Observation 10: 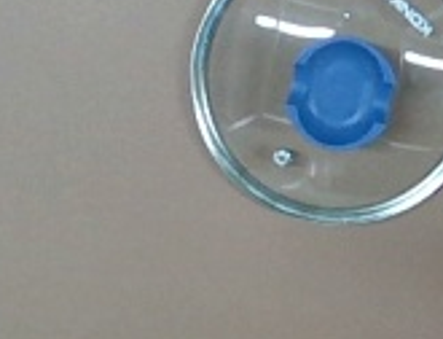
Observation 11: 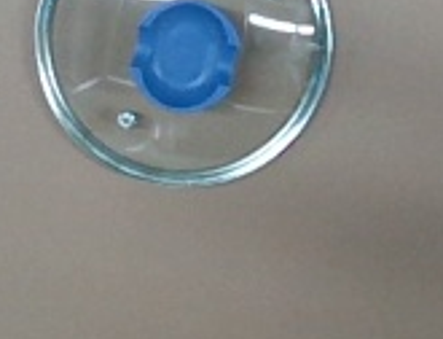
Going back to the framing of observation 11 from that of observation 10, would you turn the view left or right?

Right

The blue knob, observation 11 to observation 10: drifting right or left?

Right

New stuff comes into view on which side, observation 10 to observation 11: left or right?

Right

